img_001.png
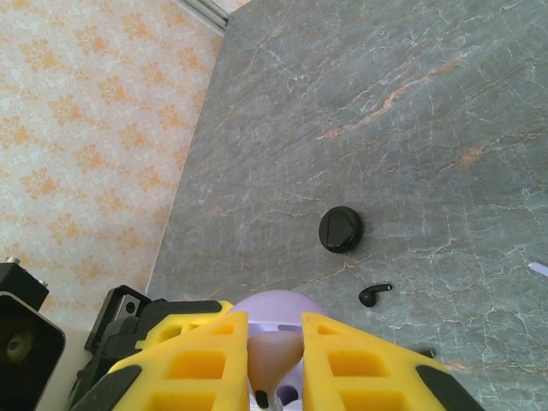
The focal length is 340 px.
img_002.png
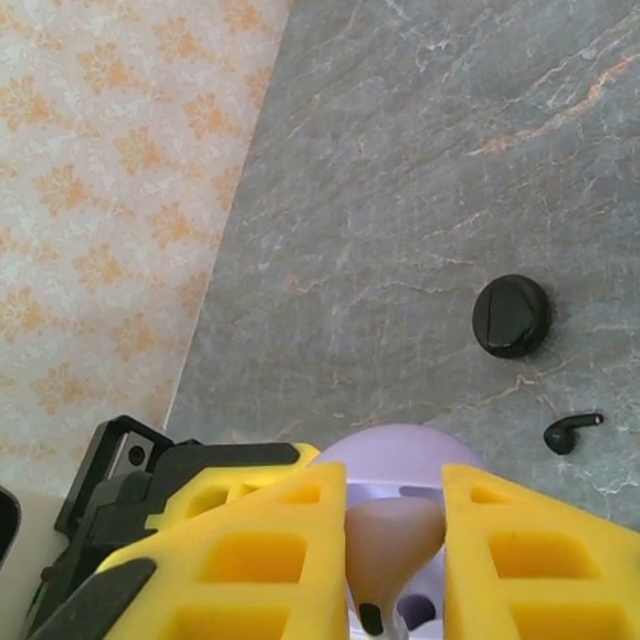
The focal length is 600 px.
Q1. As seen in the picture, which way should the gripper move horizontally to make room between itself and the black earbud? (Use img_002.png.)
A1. left

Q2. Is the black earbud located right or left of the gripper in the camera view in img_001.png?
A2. right

